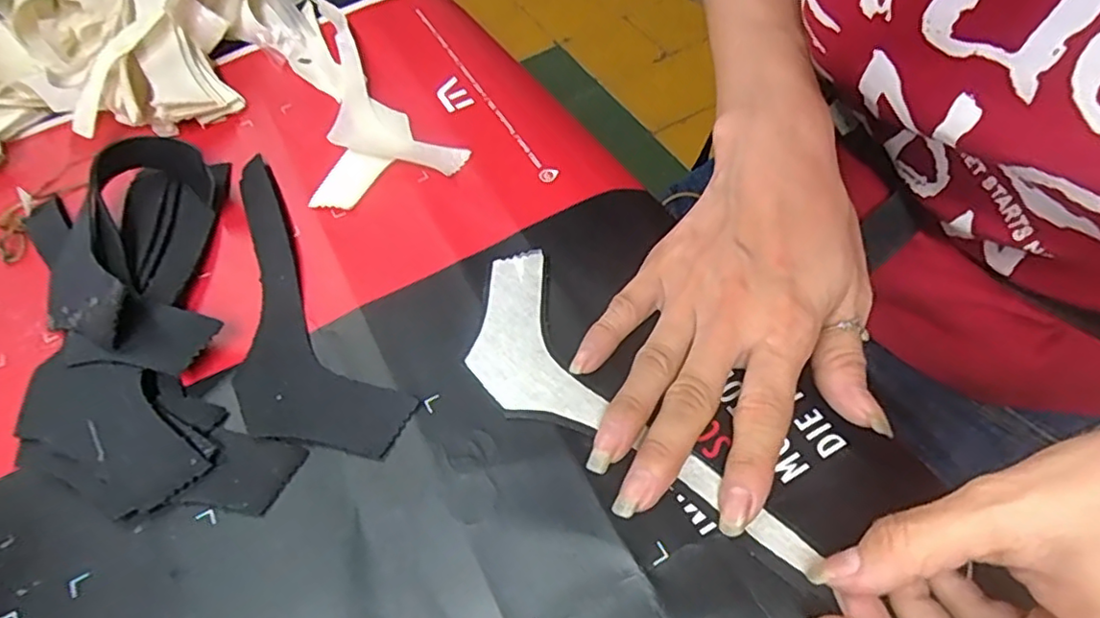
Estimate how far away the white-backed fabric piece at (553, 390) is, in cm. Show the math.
Opposite edges: (512, 257), (804, 573)
Physical span ≈ 17.3 cm
Span in the image = √((804 − 512)² + (573 − 257)²) = 430 px
Focal length ≈ 630 px
Distance from the camera = focal length × physical span ÷ span in the image = 630 × 17.3 ÷ 430 = 25.3 cm
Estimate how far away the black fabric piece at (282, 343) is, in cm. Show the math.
Opposite edges: (239, 182), (399, 435)
Physical span ≈ 13.8 cm
Span in the image = √((399 − 239)² + (435 − 182)²) = 299 px
Distance from the camera = focal length × physical span ÷ span in the image = 630 × 13.8 ÷ 299 = 29.1 cm
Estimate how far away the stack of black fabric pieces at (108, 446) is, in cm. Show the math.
Opposite edges: (19, 414), (213, 463)
Physical span ≈ 8.2 cm
Span in the image = √((213 − 19)² + (463 − 414)²) = 200 px
Distance from the camera = focal length × physical span ÷ span in the image = 630 × 8.2 ÷ 200 = 25.8 cm
